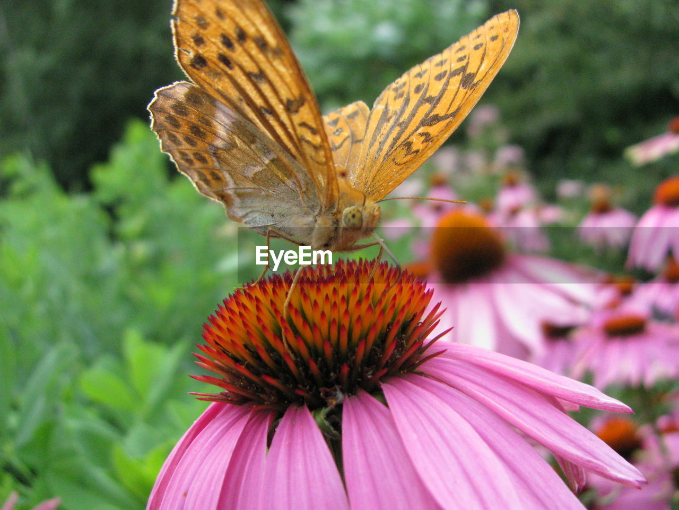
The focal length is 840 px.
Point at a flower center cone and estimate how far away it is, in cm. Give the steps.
Pixel: (466, 247)
Endpoints: (431, 240), (504, 255)
Apparent size = sqrt((504 - 431)^2 + (255 - 240)^2) = 75 px
Real size: about 2.7 cm
Depth = focal length * real size / apparent size = 840 * 2.7 / 75 = 30.2 cm
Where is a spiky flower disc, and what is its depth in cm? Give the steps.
Pixel: (317, 337)
Endpoints: (199, 363), (437, 306)
Apparent size = sqrt((437 - 199)^2 + (363 - 306)^2) = 245 px
Real size: about 3.9 cm
Depth = focal length * real size / apparent size = 840 * 3.9 / 245 = 13.4 cm
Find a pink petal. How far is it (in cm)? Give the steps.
Pixel: (536, 419)
Endpoints: (429, 359), (644, 480)
Apparent size = sqrt((644 - 429)^2 + (480 - 359)^2) = 247 px
Real size: about 3.5 cm
Depth = focal length * real size / apparent size = 840 * 3.5 / 247 = 11.9 cm
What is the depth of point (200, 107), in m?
0.153
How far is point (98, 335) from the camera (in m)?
0.277
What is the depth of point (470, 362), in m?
0.132
